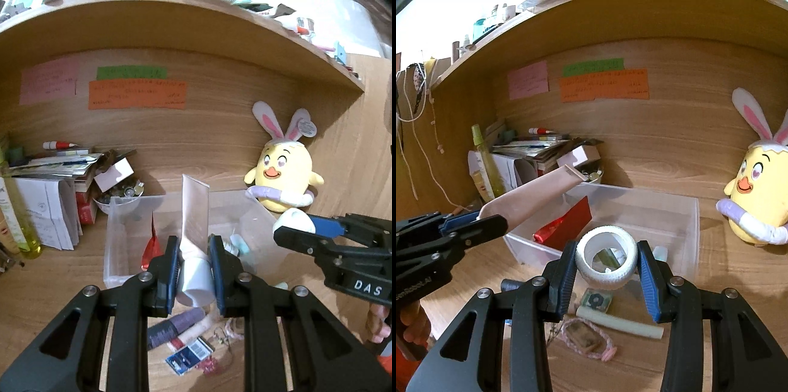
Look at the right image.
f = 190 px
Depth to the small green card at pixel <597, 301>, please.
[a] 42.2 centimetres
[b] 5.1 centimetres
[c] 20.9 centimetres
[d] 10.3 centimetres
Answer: c
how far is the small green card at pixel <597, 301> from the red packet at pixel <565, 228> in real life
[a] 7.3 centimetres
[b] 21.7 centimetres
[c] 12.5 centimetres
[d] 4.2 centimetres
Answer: c
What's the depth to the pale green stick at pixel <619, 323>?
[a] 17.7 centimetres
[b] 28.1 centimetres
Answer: a
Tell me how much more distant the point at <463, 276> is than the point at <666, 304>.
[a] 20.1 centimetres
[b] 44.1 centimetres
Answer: a
